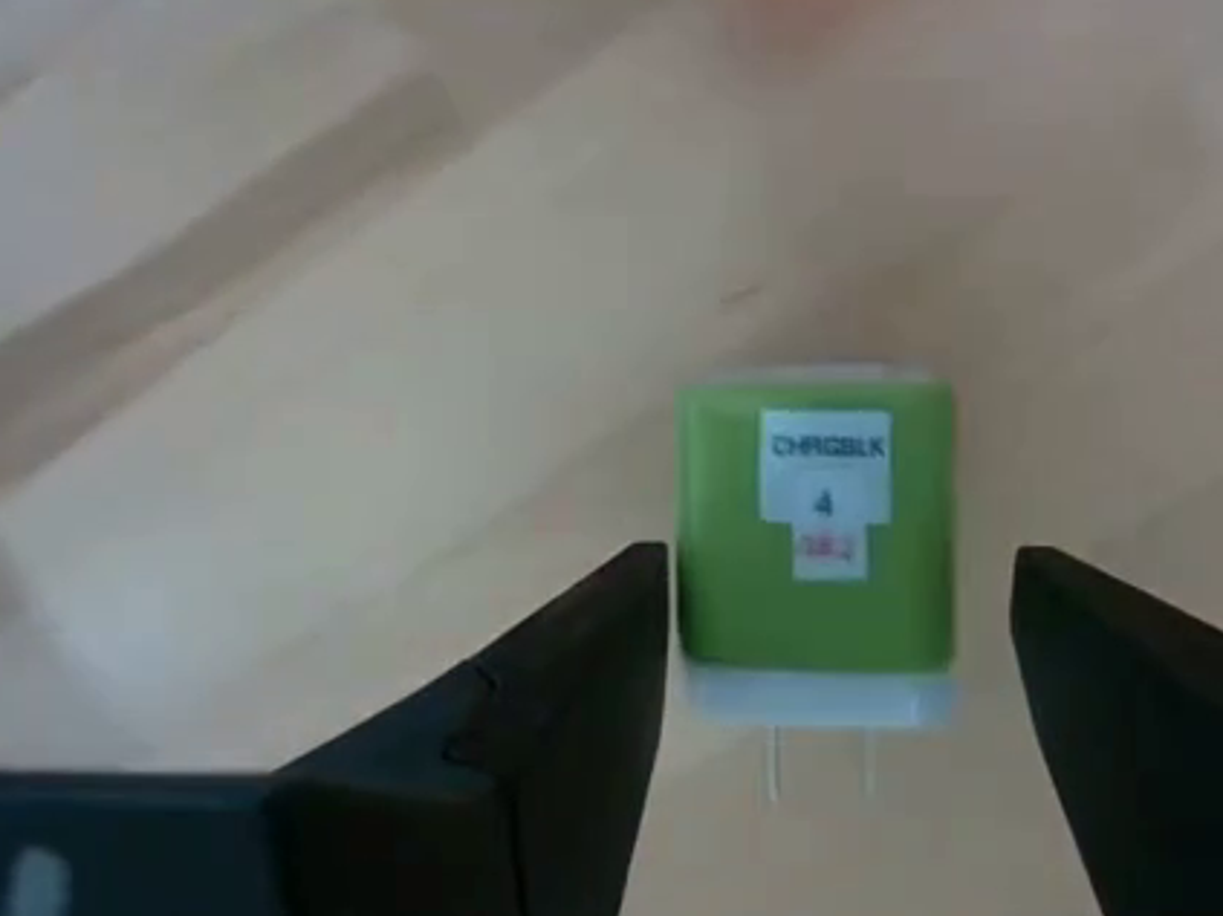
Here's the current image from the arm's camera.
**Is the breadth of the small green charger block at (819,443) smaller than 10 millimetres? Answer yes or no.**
No.

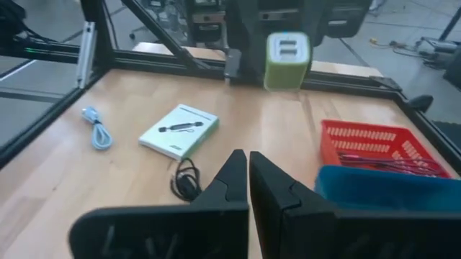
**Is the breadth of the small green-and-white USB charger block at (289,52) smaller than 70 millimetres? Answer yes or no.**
Yes.

